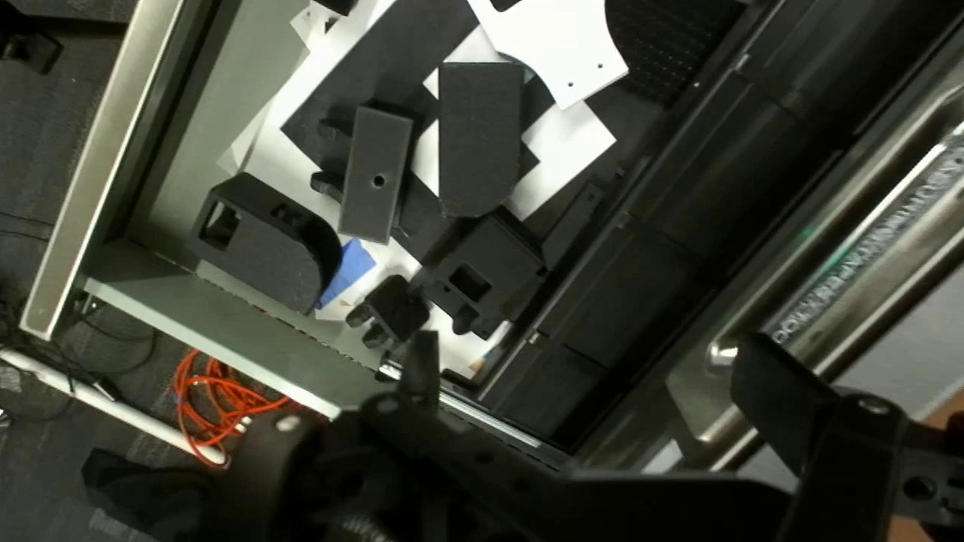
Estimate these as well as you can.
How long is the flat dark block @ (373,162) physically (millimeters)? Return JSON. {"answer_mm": 75}
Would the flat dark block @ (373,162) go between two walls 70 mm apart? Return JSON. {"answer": true}
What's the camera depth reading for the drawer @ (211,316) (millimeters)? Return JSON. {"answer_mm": 351}
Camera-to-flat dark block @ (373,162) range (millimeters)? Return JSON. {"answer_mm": 308}
